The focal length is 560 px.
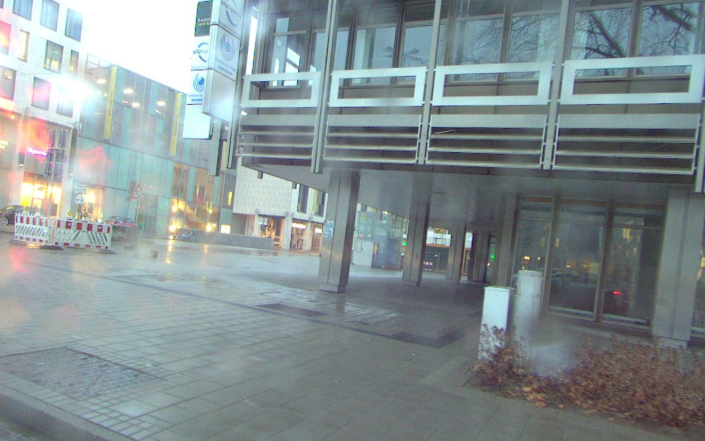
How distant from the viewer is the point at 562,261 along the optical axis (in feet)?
49.9

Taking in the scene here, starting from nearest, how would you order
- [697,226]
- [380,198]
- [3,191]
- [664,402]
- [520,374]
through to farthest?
[664,402], [520,374], [697,226], [380,198], [3,191]

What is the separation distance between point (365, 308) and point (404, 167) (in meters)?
3.43

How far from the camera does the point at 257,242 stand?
65236 millimetres

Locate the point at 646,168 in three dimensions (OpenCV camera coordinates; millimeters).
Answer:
(5308, -891, 10887)

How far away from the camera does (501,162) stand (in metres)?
12.7

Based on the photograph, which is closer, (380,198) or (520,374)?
(520,374)

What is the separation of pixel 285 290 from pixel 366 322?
399cm

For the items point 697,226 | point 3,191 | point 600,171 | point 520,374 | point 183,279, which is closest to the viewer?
point 520,374

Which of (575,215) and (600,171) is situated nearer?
(600,171)

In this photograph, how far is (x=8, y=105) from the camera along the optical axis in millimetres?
45445

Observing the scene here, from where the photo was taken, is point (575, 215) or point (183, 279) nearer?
point (183, 279)

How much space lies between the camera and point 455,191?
1661 cm

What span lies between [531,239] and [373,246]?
22214 mm

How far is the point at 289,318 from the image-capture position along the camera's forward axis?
950cm

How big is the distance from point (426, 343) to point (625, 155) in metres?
5.23

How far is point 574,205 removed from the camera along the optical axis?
1522cm

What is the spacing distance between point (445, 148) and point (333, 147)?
2620 mm

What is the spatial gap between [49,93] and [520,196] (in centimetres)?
4763

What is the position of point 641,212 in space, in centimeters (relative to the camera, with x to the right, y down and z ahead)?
(711, -18, 1478)

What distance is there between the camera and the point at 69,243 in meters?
18.8

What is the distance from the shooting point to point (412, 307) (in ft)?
43.8

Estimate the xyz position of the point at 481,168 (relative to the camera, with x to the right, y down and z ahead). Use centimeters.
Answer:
(284, -110, 1290)
